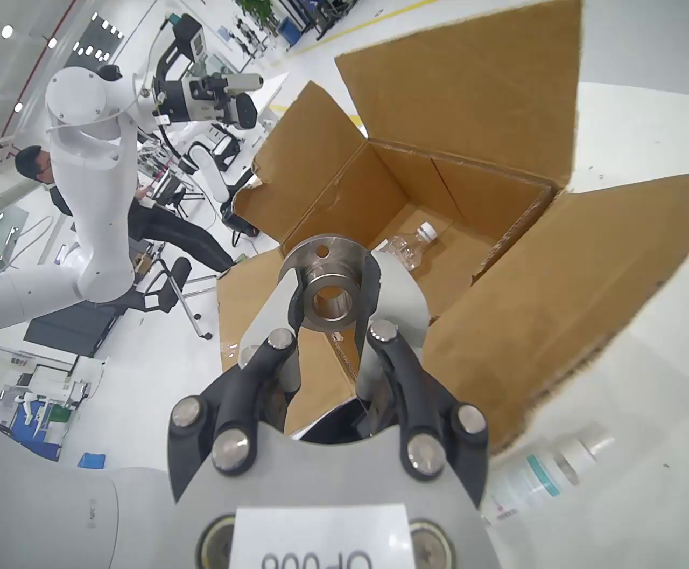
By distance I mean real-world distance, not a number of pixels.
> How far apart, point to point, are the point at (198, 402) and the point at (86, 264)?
0.539 m
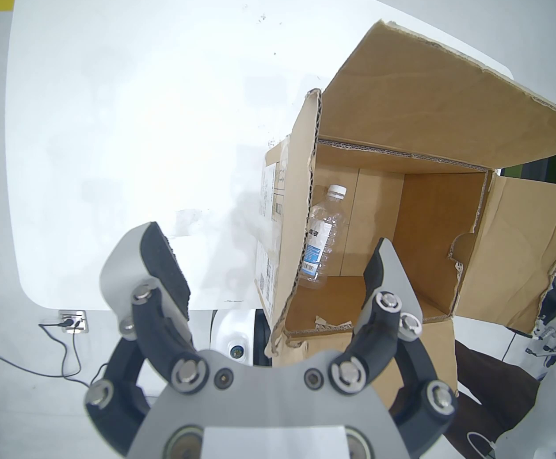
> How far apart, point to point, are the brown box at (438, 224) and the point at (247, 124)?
0.367 m
